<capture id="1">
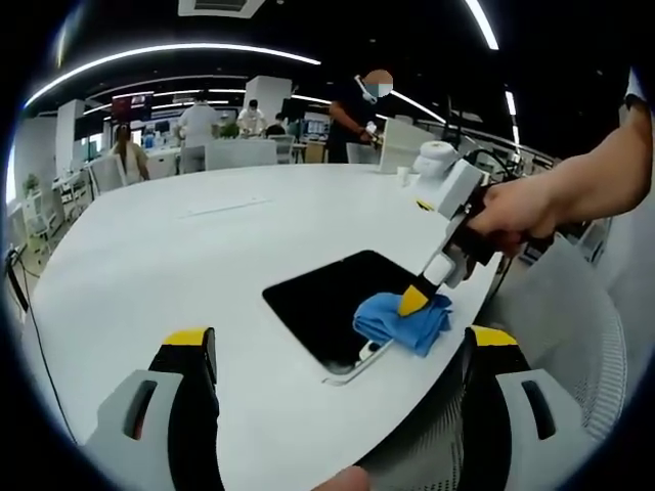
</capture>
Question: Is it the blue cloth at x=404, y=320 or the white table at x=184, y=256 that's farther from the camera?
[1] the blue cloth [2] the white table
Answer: 2

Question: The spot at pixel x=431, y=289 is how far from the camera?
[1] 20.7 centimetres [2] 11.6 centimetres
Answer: 1

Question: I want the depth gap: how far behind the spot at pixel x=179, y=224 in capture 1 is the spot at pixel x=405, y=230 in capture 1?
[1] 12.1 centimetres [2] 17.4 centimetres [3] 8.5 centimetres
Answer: 1

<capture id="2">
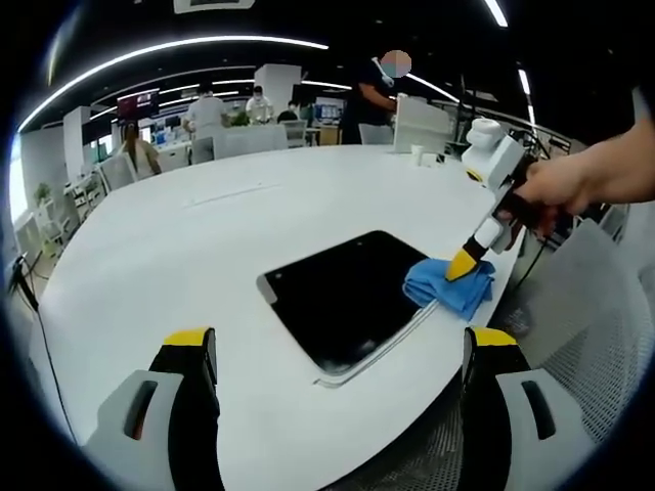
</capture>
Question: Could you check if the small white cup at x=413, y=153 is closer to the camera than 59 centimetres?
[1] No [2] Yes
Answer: 1

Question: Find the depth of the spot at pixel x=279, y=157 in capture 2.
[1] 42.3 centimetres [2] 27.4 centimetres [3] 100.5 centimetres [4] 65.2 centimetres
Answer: 3

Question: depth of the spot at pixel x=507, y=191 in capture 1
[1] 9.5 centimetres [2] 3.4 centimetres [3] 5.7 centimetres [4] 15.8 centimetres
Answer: 4

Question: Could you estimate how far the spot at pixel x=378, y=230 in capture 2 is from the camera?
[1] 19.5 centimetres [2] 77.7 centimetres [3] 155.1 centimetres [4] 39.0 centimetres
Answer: 4

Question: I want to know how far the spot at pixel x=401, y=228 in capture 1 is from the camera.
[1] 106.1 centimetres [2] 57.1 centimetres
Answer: 2

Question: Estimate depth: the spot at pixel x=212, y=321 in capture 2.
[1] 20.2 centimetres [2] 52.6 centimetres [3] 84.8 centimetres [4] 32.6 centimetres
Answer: 1

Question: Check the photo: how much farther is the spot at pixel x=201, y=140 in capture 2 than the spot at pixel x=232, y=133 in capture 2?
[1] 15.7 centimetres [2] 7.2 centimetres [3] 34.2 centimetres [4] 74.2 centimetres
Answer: 4

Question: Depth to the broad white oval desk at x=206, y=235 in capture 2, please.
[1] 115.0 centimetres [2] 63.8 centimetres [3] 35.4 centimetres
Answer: 3

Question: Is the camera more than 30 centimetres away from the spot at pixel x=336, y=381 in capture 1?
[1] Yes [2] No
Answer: 2

